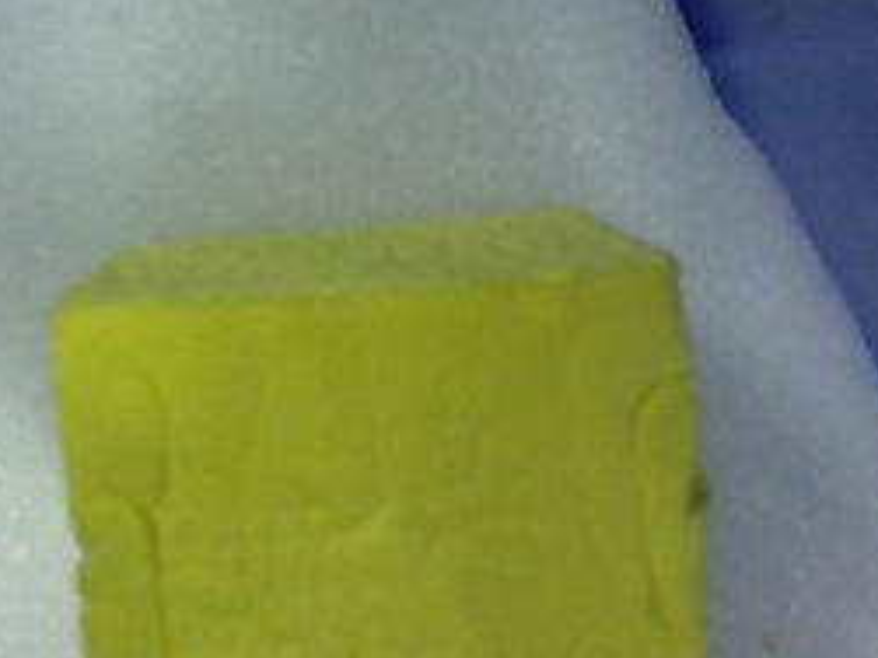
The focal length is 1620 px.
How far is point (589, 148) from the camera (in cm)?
20.9
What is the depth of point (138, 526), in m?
0.146
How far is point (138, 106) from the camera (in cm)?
20.9
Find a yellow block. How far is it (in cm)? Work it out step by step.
Position in the image: (390, 516)
Edges: (84, 619), (701, 570)
Apparent span = sqrt((701 - 84)**2 + (619 - 570)**2) = 619 px
Actual span ~ 5.6 cm
Distance from the camera = focal length * actual span / apparent span = 1620 * 5.6 / 619 = 14.7 cm
